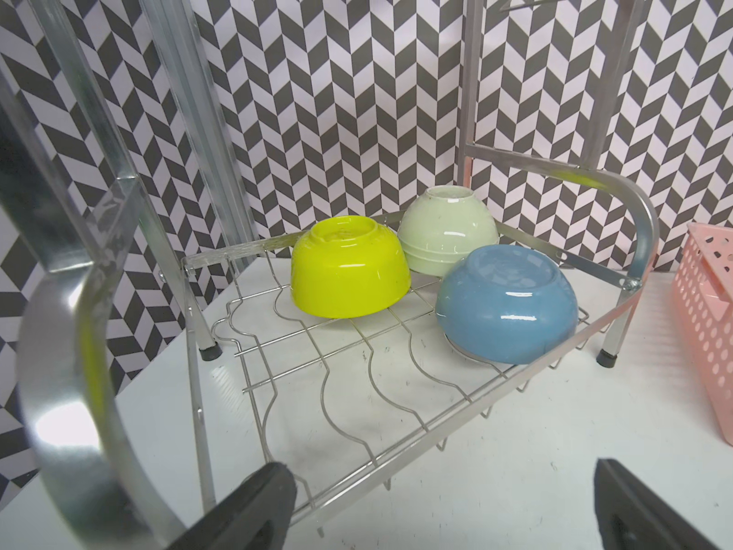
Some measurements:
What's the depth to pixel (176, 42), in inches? 15.3 inches.
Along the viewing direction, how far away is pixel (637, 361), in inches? 10.7 inches.
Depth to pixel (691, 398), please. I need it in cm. 22.9 centimeters.
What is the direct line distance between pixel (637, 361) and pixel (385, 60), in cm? 42.4 centimeters.
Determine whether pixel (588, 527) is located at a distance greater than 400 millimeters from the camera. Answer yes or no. No.
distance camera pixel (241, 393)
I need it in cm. 28.6 centimeters.
